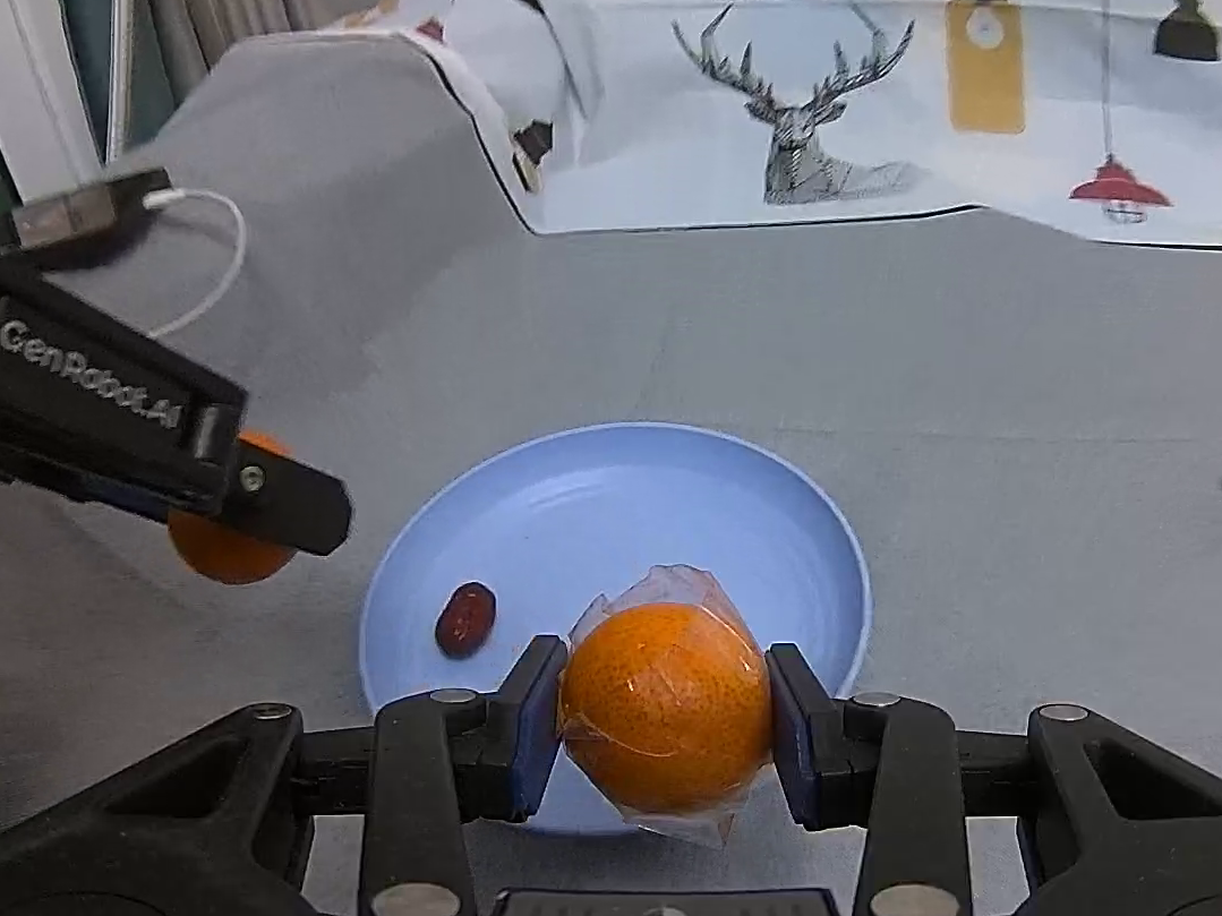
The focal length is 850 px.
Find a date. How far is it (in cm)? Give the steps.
Location: (464, 618)
Endpoints: (448, 657), (484, 585)
Span in pixels = √((484 − 448)² + (657 − 585)²) = 80 px
True span ≈ 3.2 cm
Distance = focal length × true span ÷ span in pixels = 850 × 3.2 ÷ 80 = 34.0 cm
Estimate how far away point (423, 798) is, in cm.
7.3
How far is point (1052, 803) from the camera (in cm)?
7.5
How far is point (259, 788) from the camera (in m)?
0.072
